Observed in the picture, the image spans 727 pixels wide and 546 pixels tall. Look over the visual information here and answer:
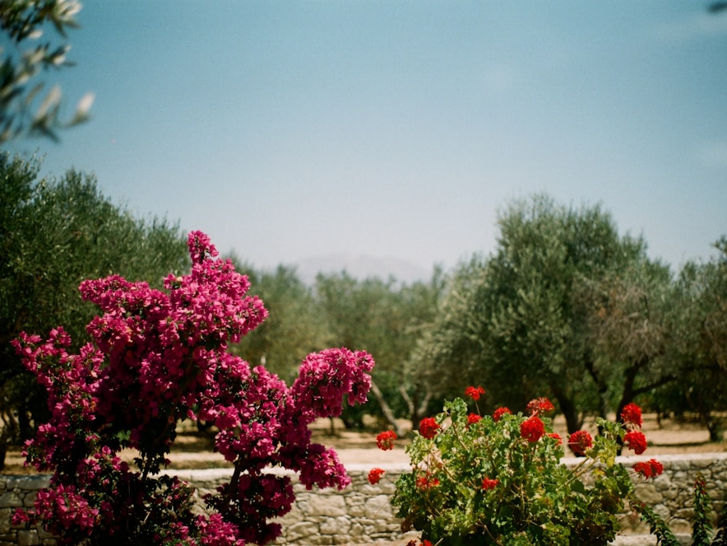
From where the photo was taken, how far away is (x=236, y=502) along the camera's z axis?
565cm

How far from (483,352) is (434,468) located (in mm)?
10115

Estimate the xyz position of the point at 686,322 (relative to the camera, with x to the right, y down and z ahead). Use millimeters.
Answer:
(8582, 1311, 14616)

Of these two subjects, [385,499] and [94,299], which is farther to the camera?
[385,499]

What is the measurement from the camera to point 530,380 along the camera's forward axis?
15.3 metres

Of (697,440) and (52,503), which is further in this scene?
(697,440)

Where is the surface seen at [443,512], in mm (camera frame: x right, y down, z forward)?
(802, 2384, 5559)

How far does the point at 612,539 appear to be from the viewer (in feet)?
18.2

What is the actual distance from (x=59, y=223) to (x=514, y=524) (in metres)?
9.32

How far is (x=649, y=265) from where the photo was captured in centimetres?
1642

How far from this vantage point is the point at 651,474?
567cm

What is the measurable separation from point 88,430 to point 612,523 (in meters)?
5.13

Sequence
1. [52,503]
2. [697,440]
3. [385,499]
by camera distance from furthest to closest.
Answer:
[697,440], [385,499], [52,503]

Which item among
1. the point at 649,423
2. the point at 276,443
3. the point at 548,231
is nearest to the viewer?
the point at 276,443

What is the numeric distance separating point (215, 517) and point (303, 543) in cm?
328

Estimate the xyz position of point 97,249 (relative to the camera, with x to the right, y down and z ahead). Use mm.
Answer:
(-5139, -461, 11019)

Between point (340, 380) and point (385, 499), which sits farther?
point (385, 499)

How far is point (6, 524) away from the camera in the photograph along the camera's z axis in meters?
7.21

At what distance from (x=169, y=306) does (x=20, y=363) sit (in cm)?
679

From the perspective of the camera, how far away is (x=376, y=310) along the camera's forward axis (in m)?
31.4

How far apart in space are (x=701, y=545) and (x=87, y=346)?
6.06 metres

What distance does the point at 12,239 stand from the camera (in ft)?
32.1

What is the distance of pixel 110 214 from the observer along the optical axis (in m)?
12.5
